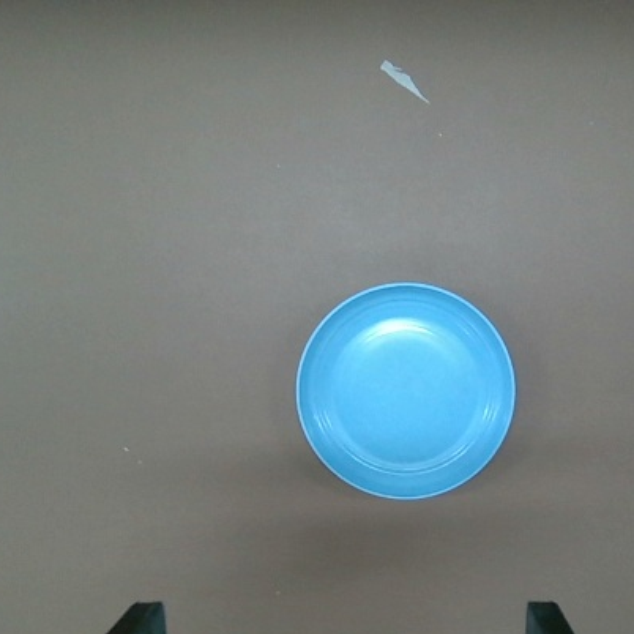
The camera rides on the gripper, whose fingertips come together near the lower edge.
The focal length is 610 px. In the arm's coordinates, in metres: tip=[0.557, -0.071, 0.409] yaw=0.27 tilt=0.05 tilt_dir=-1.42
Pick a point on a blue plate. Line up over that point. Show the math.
Blue plate: at (404, 371)
Spot straight below the gripper: (378, 393)
Gap right in the image: about 0.025 m
Gap up in the image: about 0.020 m
Image right, in the arm's axes = (cos(yaw), sin(yaw)) = (cos(0.27), sin(0.27)) = (0.964, 0.267)
Image up, in the arm's axes = (-sin(yaw), cos(yaw)) = (-0.267, 0.964)
Move = gap right * image right + gap up * image up = 0.025 * (0.964, 0.267) + 0.020 * (-0.267, 0.964) = (0.019, 0.026) m
New position = tip + move = (0.557, -0.071) + (0.019, 0.026) = (0.576, -0.045) m
Distance to move = sqrt(0.019^2 + 0.026^2) = 0.032 m
Lined up already (within 0.02 m)? 0.032 >= 0.02, so no
